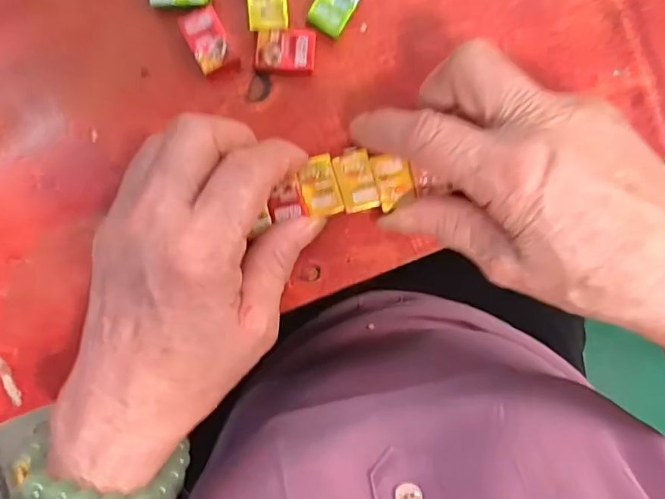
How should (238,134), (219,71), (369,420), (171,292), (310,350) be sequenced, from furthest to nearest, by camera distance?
(310,350) > (369,420) > (219,71) > (238,134) > (171,292)

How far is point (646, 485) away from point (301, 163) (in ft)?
0.648

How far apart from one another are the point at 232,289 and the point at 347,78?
0.114 meters

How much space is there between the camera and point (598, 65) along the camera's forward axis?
9.16 inches

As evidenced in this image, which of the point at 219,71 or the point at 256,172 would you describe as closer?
the point at 256,172

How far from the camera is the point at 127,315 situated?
0.175m

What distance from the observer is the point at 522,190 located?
17.0 centimetres

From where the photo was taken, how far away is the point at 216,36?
221 millimetres

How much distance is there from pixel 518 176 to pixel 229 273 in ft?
0.349

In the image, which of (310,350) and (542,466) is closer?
(542,466)

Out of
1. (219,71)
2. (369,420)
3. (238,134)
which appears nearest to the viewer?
(238,134)

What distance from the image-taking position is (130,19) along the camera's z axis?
229mm

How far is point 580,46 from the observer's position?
232mm

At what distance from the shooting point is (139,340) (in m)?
0.174

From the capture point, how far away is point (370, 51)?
231 mm

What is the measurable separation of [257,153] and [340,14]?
81 mm

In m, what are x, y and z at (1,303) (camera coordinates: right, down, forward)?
(-0.153, 0.025, 0.232)

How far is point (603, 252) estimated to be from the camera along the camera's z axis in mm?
169

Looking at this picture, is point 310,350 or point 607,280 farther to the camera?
point 310,350

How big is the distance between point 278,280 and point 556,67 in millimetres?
162

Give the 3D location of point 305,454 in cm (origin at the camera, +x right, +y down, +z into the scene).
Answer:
(-1.3, 10.1, 24.0)

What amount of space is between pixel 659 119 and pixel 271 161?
0.185 meters

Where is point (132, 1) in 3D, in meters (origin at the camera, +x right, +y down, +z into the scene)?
(-0.090, -0.112, 0.230)
